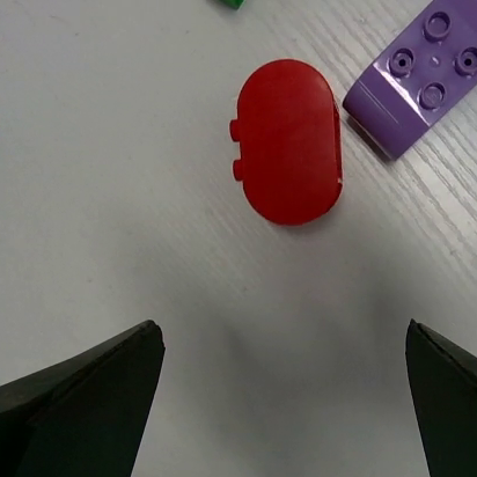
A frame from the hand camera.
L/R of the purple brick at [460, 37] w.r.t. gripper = Right
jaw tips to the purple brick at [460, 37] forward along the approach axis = 8 centimetres
